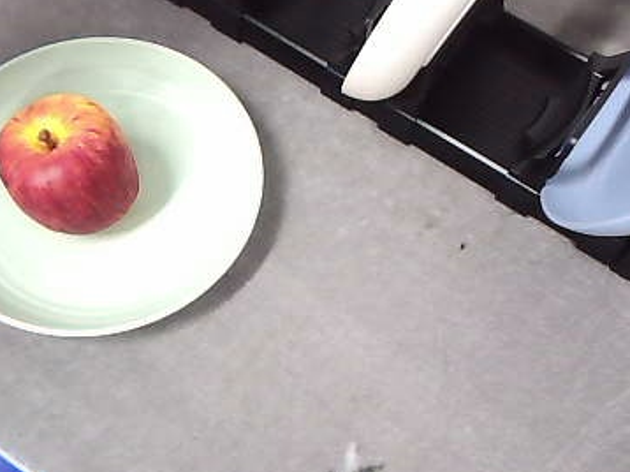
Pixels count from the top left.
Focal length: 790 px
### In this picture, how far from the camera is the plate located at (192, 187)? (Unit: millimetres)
~492 mm

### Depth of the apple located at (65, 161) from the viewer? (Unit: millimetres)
~420 mm

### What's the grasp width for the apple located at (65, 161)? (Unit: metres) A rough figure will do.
~0.07 m

